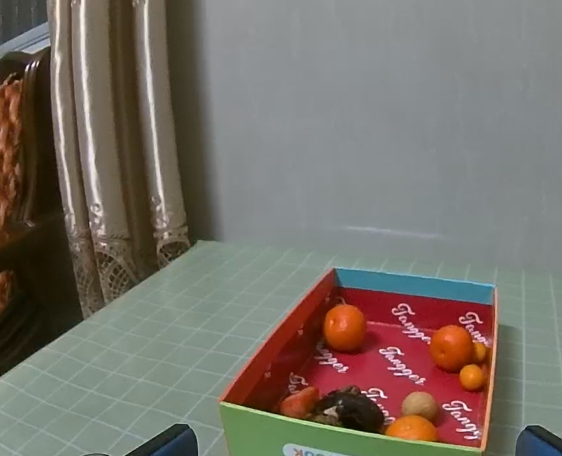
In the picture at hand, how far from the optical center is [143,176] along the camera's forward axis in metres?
0.83

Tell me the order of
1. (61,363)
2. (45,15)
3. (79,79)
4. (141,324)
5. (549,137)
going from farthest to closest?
(45,15)
(79,79)
(549,137)
(141,324)
(61,363)

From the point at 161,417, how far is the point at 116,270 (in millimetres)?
462

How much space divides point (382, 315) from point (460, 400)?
14.9 cm

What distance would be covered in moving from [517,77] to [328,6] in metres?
0.30

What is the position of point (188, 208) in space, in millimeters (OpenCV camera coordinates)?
(-173, -40, 908)

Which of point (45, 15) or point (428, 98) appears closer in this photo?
point (428, 98)

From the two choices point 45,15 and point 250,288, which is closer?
point 250,288

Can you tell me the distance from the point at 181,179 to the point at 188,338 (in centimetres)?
45.1

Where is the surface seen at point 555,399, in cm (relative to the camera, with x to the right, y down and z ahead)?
(23.2, 14.1, 34.8)

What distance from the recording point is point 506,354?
0.43 m

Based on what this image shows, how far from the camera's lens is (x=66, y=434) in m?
0.36

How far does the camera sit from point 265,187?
822 millimetres

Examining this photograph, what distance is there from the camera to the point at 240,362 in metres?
0.46

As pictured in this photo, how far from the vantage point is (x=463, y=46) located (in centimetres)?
61.9

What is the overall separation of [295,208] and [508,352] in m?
0.45

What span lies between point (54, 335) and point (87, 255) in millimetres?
208

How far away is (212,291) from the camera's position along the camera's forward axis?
0.62 metres

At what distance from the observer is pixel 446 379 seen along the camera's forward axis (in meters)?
0.39

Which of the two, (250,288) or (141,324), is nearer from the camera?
(141,324)

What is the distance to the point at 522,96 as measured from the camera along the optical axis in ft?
1.96

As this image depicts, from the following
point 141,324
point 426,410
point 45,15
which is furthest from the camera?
point 45,15

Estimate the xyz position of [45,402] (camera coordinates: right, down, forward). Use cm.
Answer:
(-23.1, 15.3, 40.6)
